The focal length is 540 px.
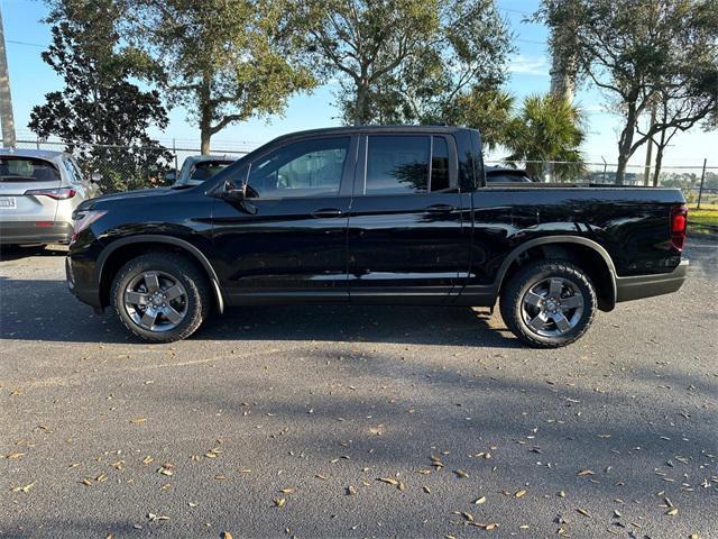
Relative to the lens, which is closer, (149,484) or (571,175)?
(149,484)

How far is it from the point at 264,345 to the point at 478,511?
281cm

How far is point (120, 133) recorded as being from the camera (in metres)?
18.4

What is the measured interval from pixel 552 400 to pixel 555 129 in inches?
603

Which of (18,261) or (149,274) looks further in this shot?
(18,261)

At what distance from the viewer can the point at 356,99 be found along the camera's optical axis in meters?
17.8

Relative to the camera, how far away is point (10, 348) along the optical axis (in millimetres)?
4836

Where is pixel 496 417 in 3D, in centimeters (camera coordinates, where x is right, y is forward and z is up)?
(92, 360, -98)

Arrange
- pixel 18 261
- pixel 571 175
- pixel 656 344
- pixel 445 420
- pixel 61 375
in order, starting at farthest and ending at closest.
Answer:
pixel 571 175 → pixel 18 261 → pixel 656 344 → pixel 61 375 → pixel 445 420

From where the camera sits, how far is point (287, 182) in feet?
15.6

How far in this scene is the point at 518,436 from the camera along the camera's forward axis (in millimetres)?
3348

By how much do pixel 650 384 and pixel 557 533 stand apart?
218 centimetres

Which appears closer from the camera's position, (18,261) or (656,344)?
(656,344)

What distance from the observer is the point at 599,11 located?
14086 millimetres

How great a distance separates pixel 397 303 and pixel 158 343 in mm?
2216

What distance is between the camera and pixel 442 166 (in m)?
4.78

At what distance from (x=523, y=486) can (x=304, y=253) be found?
266 centimetres

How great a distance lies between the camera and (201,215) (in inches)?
186

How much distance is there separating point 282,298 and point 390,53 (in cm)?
1359

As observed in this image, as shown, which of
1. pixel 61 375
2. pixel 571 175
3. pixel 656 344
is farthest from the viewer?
pixel 571 175

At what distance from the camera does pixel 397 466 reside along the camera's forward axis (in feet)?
9.85

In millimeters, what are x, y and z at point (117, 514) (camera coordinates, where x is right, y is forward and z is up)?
(-1151, 2574, -1167)

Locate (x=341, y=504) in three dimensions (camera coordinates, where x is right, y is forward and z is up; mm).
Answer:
(-86, 2664, -1158)
